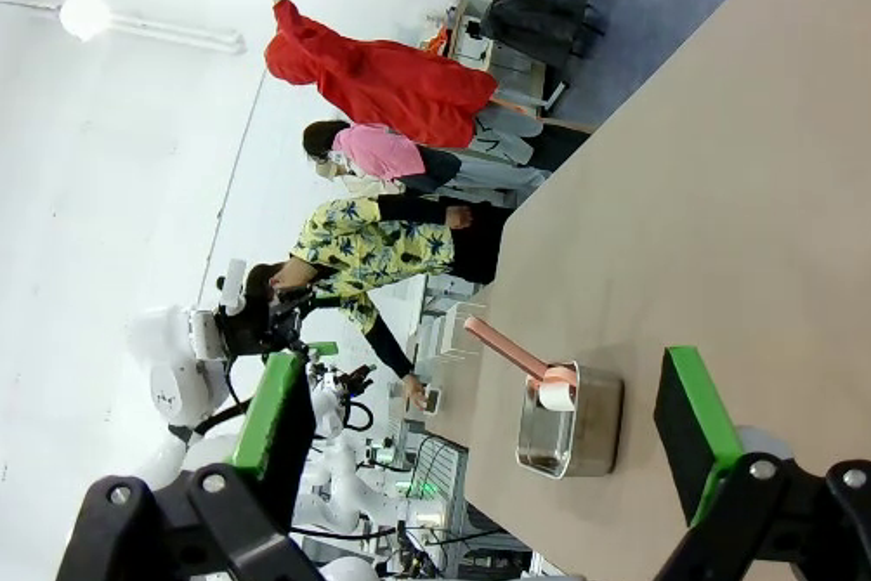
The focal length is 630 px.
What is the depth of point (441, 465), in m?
2.28
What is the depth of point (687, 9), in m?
2.49
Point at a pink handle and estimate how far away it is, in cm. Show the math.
Pixel: (524, 361)
Edges: (466, 320), (545, 374)
Span in pixels = sqrt((545 - 466)^2 + (374 - 320)^2) = 96 px
Actual span: about 10.8 cm
Depth = focal length * actual span / span in pixels = 630 * 10.8 / 96 = 70.9 cm
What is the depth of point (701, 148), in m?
0.59
